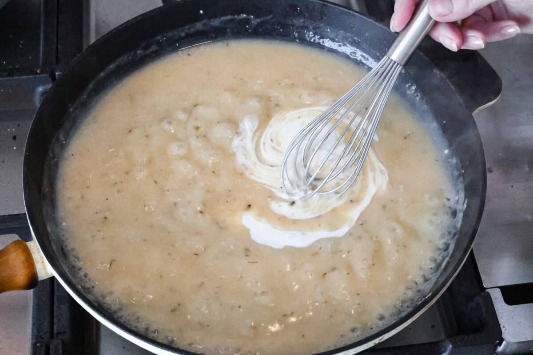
<question>i need the depth for the point at (70, 260)</question>
<answer>46.8 centimeters</answer>
<question>Find the distance between the whisk wire loop and the camera.</question>
<answer>51.0 centimeters</answer>
<question>What's the depth of the point at (12, 178) in this frame?</question>
<answer>50.7 centimeters</answer>
<question>Depth estimate for the point at (223, 267), please.</question>
<answer>46.6 centimeters</answer>
<question>I want to know how far the point at (121, 230) is from the whisk wire loop at (326, 141).</question>
<answer>14.1 centimeters</answer>
<question>is the camera less than 100 centimeters away from the point at (121, 230)
(Y/N)</question>
<answer>Y</answer>
